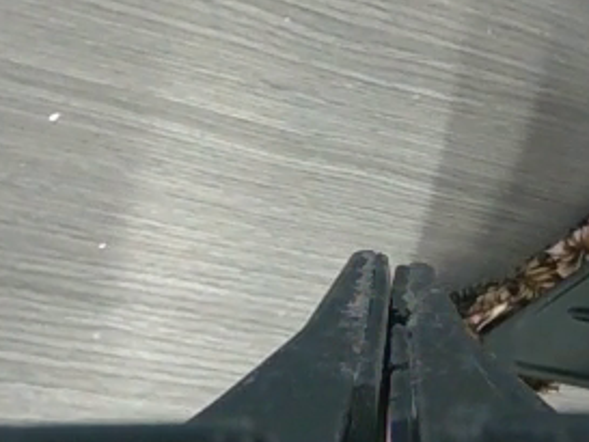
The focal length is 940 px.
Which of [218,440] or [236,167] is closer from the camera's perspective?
[218,440]

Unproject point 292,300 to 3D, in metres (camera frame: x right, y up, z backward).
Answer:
(0.000, -0.029, -0.343)

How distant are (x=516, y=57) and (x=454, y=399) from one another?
11.92 inches

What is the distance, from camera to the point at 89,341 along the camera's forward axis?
32.2 cm

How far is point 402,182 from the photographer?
35.4 cm

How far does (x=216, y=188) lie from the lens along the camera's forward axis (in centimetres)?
33.3

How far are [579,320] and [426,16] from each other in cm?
13.1

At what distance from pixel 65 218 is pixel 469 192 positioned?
15.1cm

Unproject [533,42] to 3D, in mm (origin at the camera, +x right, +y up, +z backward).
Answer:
(98, 73, -370)

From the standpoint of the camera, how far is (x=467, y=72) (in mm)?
361

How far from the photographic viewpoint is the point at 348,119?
1.137 feet

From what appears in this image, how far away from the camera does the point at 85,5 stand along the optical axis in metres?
0.317

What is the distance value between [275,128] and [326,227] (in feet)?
0.135

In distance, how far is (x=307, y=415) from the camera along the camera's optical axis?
0.085 metres

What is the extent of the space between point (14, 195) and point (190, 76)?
70 millimetres

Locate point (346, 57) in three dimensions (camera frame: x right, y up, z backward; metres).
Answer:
(0.020, 0.061, -0.345)

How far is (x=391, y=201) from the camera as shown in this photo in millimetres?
353

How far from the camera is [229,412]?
8.5 cm
